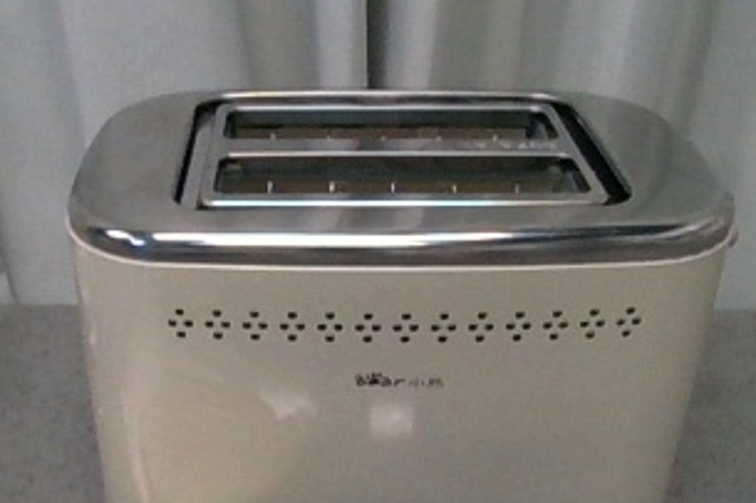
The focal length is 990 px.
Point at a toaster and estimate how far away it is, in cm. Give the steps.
Position in the image: (395, 323)
Endpoints: (85, 339), (702, 339)
Size in pixels = 702 - 85 = 617 px
Real size ≈ 23.3 cm
Distance from the camera = focal length · real size / size in pixels = 990 · 23.3 / 617 = 37.4 cm
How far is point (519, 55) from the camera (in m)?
0.620
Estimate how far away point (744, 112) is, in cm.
61.5
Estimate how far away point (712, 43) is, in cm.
61.8
